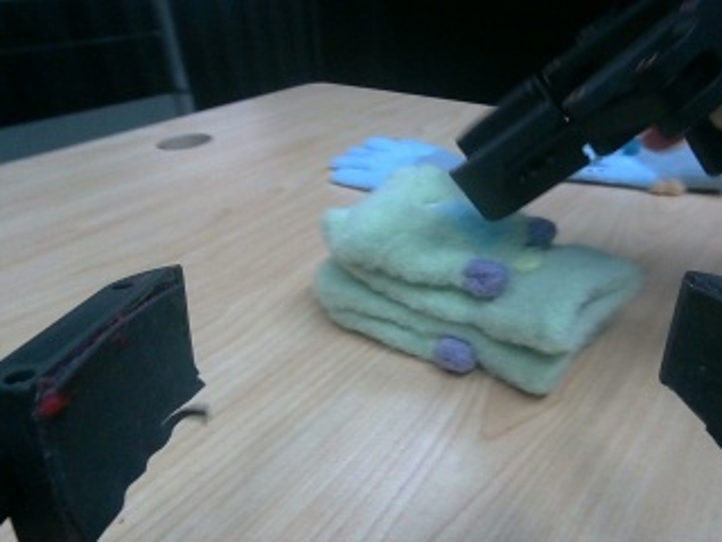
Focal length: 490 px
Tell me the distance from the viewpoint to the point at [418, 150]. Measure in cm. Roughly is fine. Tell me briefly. The z-distance from the camera to the point at [418, 150] is 36 centimetres.
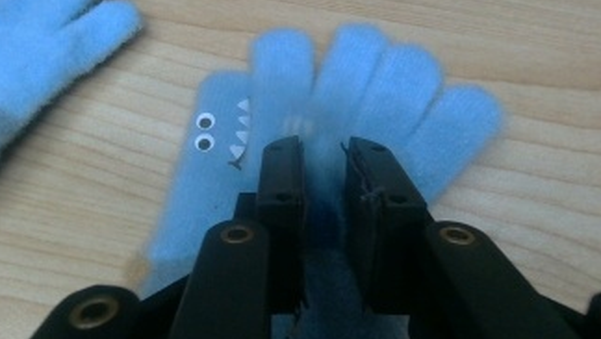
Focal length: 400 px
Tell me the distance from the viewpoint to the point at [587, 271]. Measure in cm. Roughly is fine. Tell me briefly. The z-distance from the camera to the point at [587, 271] is 11 centimetres.
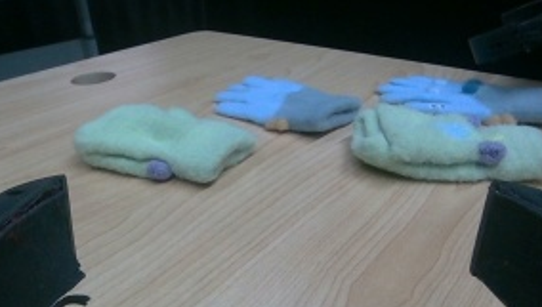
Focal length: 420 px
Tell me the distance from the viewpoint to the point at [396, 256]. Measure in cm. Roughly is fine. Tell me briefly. The z-distance from the camera to the point at [396, 256] is 20 centimetres.
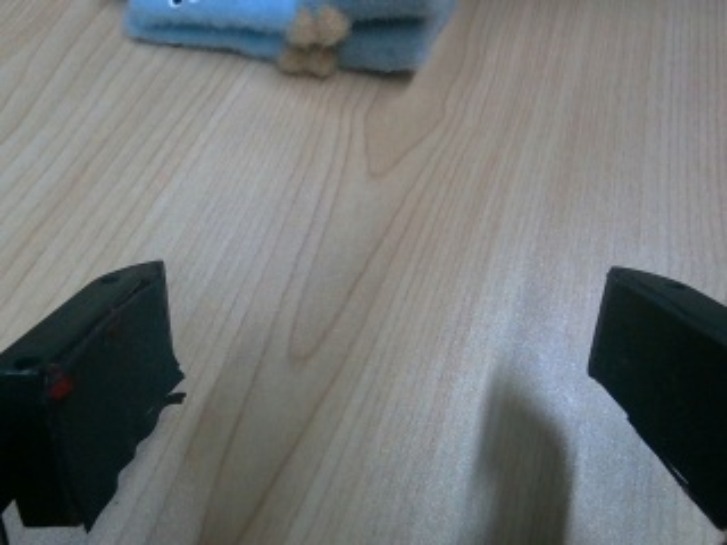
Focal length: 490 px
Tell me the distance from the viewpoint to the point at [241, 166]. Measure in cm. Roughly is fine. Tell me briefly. The z-distance from the camera to the point at [241, 166] is 14 centimetres.
